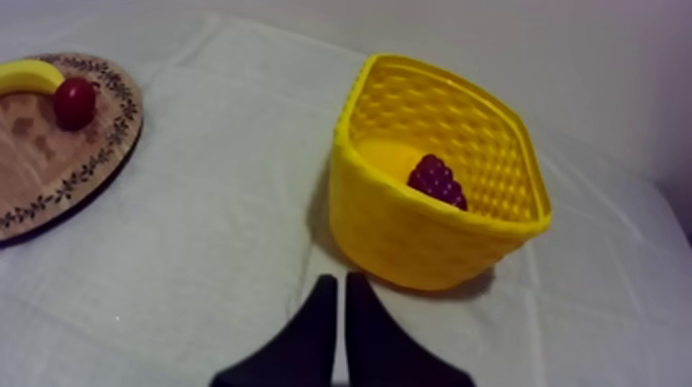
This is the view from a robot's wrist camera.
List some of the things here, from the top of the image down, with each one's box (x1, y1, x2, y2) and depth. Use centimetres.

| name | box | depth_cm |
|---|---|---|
| round wooden board | [0, 54, 142, 245] | 28.4 |
| yellow plastic basket | [330, 55, 552, 290] | 43.4 |
| red cherry | [54, 78, 96, 131] | 31.0 |
| purple berry | [408, 154, 468, 211] | 37.4 |

